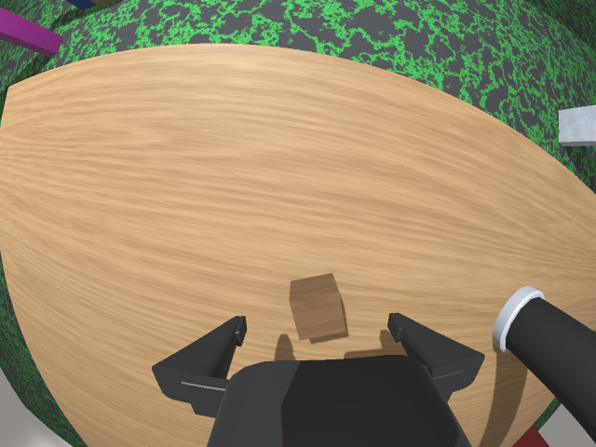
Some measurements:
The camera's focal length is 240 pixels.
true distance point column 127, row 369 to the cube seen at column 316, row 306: 274 millimetres
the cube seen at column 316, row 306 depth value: 162 millimetres
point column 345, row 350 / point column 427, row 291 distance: 96 millimetres
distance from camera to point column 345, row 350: 210 millimetres
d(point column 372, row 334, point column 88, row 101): 369 millimetres
